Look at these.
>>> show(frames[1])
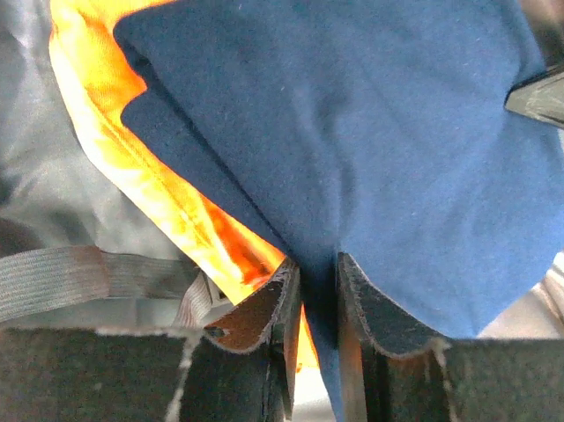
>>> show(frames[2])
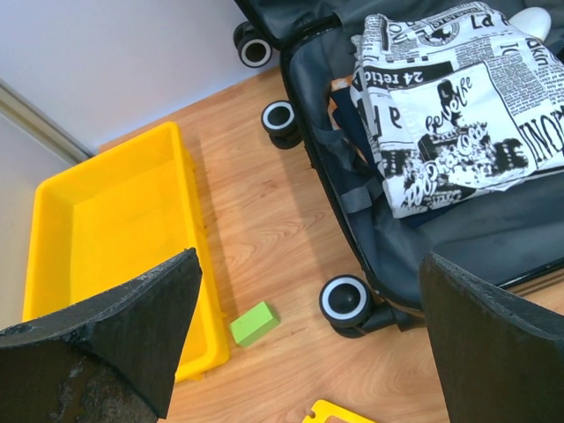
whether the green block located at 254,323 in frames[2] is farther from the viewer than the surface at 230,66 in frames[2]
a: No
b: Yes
a
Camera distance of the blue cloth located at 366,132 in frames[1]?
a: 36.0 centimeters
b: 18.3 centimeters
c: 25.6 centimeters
b
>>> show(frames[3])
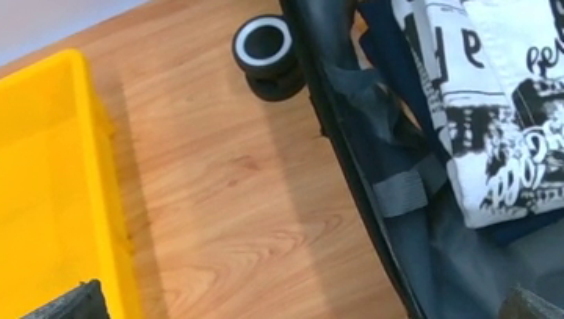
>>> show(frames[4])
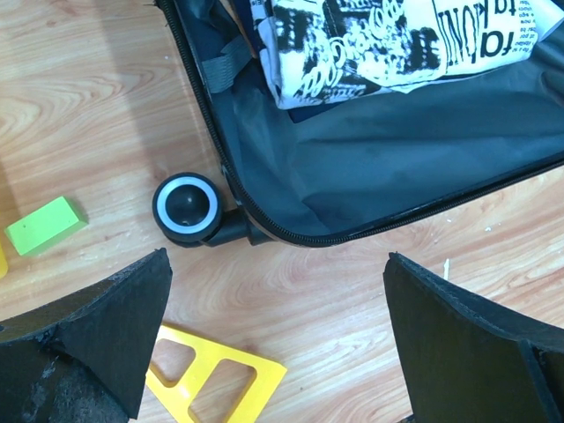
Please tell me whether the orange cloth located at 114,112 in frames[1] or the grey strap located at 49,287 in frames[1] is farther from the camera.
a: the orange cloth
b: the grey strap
a
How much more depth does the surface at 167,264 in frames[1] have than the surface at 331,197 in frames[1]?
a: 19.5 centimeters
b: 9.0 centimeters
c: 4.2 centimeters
c
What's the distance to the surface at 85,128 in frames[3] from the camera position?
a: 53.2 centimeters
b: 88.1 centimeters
a
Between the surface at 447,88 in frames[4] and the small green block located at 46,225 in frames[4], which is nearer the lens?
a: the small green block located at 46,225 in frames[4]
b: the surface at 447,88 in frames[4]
a
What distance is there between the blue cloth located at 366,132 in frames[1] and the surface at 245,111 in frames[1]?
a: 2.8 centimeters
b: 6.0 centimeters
b
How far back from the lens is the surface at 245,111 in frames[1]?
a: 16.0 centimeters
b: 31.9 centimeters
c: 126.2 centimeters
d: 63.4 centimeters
a
